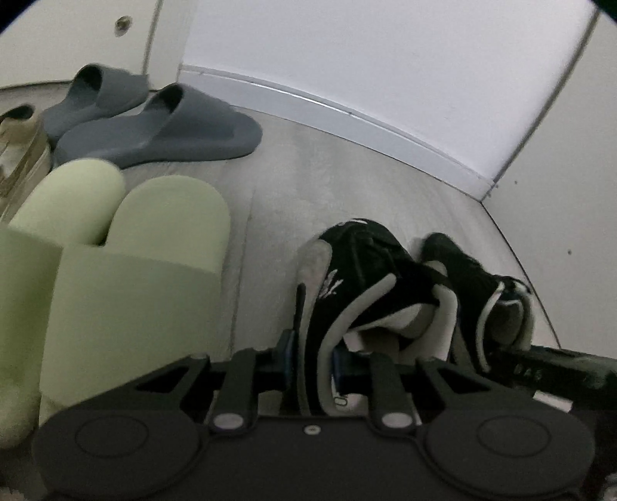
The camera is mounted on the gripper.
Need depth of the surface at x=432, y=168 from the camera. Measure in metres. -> 0.571 metres or so.
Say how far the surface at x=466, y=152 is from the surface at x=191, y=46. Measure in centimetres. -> That's roughly 60.2 centimetres.
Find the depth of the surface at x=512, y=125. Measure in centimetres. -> The surface at x=512, y=125 sits about 49.5 centimetres away.
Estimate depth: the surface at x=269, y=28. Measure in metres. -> I'd say 0.354 metres.
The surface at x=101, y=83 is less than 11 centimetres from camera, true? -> no
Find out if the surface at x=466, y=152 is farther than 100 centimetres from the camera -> no
